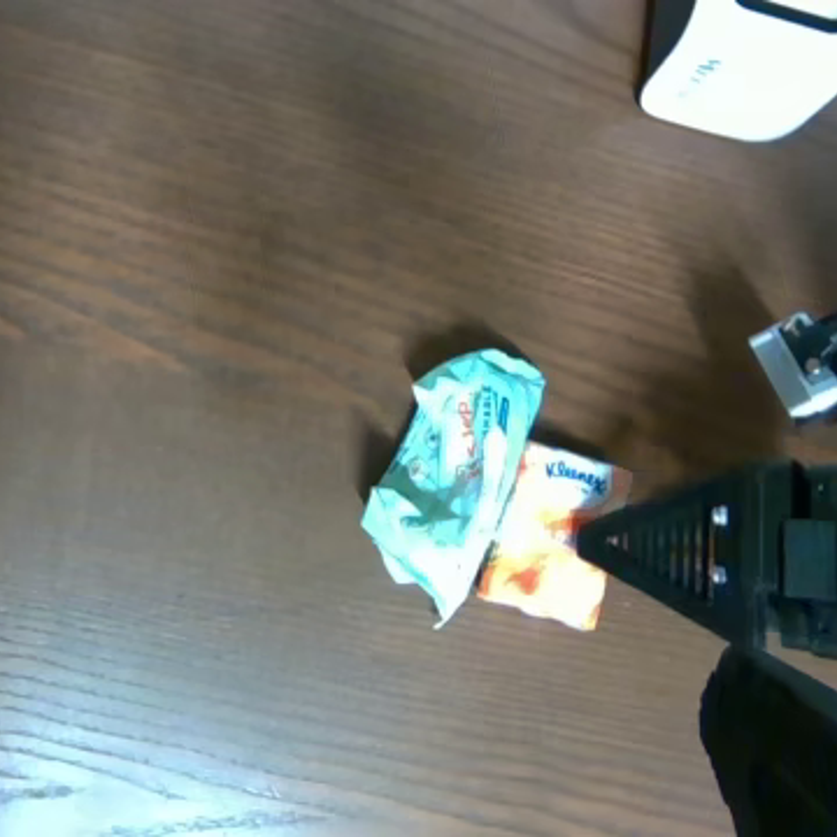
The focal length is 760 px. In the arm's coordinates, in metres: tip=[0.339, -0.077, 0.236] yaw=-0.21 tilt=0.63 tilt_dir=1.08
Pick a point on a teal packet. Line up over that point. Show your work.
Teal packet: pixel (435, 508)
Going straight down, the gripper lands at: (225, 575)
Gap right in the image ≈ 0.084 m
Gap up in the image ≈ 0.031 m
Image right, in the arm's axes = (cos(yaw), sin(yaw)) = (cos(-0.21), sin(-0.21)) = (0.978, -0.208)
Image up, in the arm's axes = (-sin(yaw), cos(yaw)) = (0.208, 0.978)
Move = gap right × image right + gap up × image up = 0.084 × (0.978, -0.208) + 0.031 × (0.208, 0.978) = (0.089, 0.013) m
Goal = tip + move = (0.339, -0.077) + (0.089, 0.013) = (0.428, -0.064) m
Distance to move = √(0.089² + 0.013²) = 0.090 m
Lined up before the move (within 0.02 m)? 0.090 ≥ 0.02, so no
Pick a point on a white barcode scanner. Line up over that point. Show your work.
White barcode scanner: pixel (749, 59)
Going straight down, the gripper lands at: (225, 575)
Gap right in the image ≈ 0.233 m
Gap up in the image ≈ 0.244 m
Image right, in the arm's axes = (cos(yaw), sin(yaw)) = (cos(-0.21), sin(-0.21)) = (0.978, -0.208)
Image up, in the arm's axes = (-sin(yaw), cos(yaw)) = (0.208, 0.978)
Move = gap right × image right + gap up × image up = 0.233 × (0.978, -0.208) + 0.244 × (0.208, 0.978) = (0.279, 0.190) m
Goal = tip + move = (0.339, -0.077) + (0.279, 0.190) = (0.618, 0.113) m
Distance to move = √(0.279² + 0.190²) = 0.338 m
Lined up before the move (within 0.02 m)? 0.338 ≥ 0.02, so no
